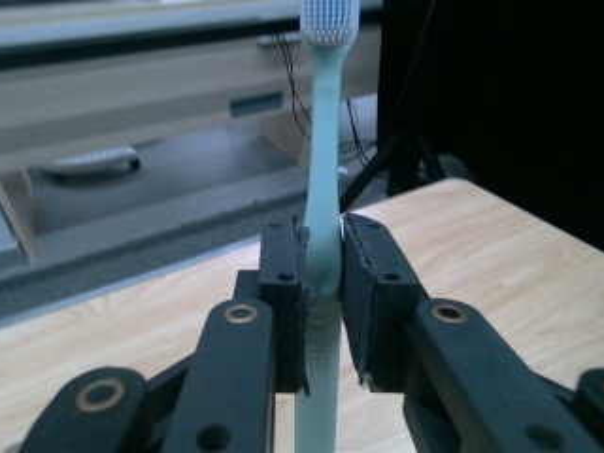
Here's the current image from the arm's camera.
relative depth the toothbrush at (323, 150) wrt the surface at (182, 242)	-138 cm
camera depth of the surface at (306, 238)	11 cm
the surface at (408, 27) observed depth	131 cm
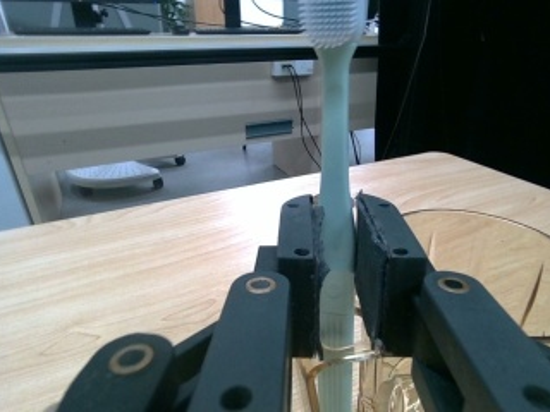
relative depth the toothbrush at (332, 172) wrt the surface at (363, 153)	-169 cm
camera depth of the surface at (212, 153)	248 cm
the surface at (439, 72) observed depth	134 cm
